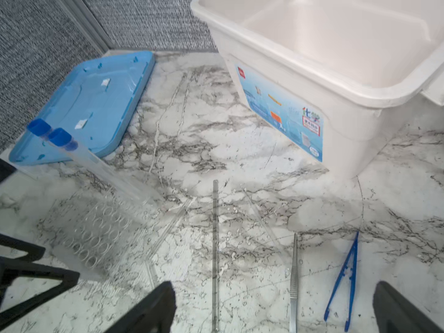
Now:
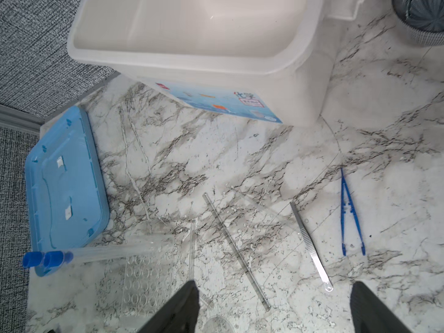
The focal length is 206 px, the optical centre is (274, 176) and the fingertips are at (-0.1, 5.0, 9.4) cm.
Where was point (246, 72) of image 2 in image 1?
[344, 86]
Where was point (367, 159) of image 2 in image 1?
[385, 238]
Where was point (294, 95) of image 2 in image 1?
[358, 137]
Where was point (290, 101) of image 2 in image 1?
[349, 141]
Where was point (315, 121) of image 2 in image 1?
[350, 178]
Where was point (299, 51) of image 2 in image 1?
[399, 94]
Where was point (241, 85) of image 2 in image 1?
[318, 102]
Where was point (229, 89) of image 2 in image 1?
[302, 102]
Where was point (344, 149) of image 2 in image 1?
[366, 216]
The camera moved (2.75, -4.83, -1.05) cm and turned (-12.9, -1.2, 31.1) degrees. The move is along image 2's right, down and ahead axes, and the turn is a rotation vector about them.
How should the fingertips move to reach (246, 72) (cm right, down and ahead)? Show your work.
In image 1: (344, 86)
Lens distortion: small
Without the rotation = (344, 86) rotated by (12.9, 1.2, -31.1) degrees = (280, -5)
Shift in y = -5 − 72 = -77 px
Pixels from centre = -5 − 176 = -181 px
Depth = (focal length × move down − pixels from centre × move ahead) ÷ shift = (206 × (-4.83) − (-181) × (-1.05)) ÷ (-77) = (-994.98 − 190.05) ÷ (-77) = -1185.03 ÷ (-77) = 15.4 cm
Right of the camera ≈ -2.1 cm
Down from the camera ≈ -7.2 cm
From the fingertips = (right, down, depth) − fingertips = (-2.1, -7.2, 15.4) − (-0.1, 5.0, 9.4) = (-2.0, -12.2, 6.0) cm
Would the fingertips close on that exact spot? no
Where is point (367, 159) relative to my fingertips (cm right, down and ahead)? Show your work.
In image 1: (385, 238)
Lens distortion: small, but non-square pixels can throw off triangulation
Depth ≈ 27.6 cm
Right of the camera ≈ 12.5 cm
Down from the camera ≈ -2.1 cm
From the fingertips = (right, down, depth) − fingertips = (12.5, -2.1, 27.6) − (-0.1, 5.0, 9.4) = (12.6, -7.1, 18.2) cm
Would the fingertips close on that exact spot? no
